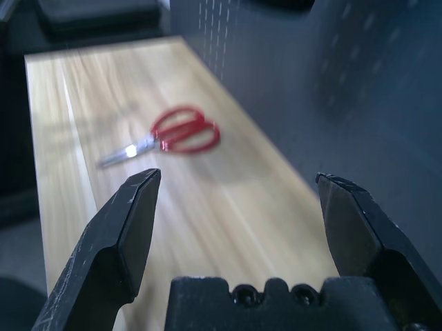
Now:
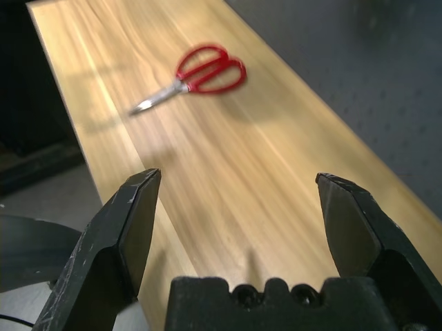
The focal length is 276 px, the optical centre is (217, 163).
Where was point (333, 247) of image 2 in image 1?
on the gripper
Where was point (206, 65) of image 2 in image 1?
[182, 125]
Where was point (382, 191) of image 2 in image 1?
hidden
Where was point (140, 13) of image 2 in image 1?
[128, 74]
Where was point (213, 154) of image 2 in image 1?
[175, 215]
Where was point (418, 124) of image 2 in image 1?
[379, 199]
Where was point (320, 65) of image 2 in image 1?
[289, 134]
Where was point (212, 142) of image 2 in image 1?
[176, 202]
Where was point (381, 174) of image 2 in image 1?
hidden
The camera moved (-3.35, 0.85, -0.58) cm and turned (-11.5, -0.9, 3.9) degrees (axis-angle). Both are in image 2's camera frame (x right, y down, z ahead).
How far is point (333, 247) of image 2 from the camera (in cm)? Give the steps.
In image 1: it moves with the camera, so can't triangulate
Depth ≈ 10.7 cm
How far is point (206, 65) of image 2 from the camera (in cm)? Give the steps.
In image 1: (182, 125)
Lens distortion: small
Without the rotation = (182, 125) rotated by (11.5, 0.9, -3.9) degrees = (180, 69)
Parallax in x = 180 − 206 = -26 px
Pixels from centre = 180 − 217 = -37 px
Depth = (focal length × move right − pixels from centre × move ahead) / parallax = (276 × (-3.35) − (-37) × (-0.58)) / (-26) = (-924.6 − 21.46) / (-26) = -946.06 / (-26) = 36.4 cm
